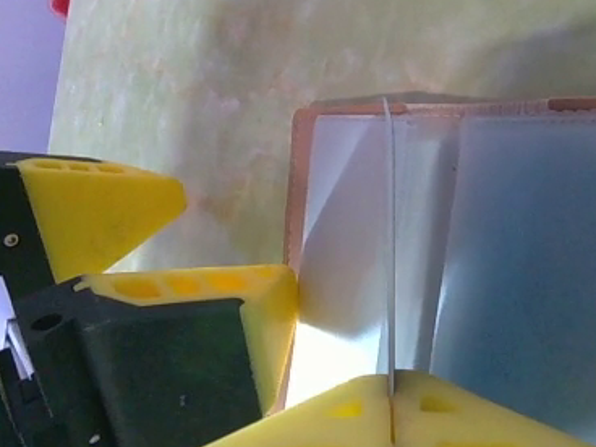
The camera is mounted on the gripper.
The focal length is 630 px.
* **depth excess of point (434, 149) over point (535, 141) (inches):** 1.0
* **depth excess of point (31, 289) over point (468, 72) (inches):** 4.4
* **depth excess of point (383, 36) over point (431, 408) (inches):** 3.7
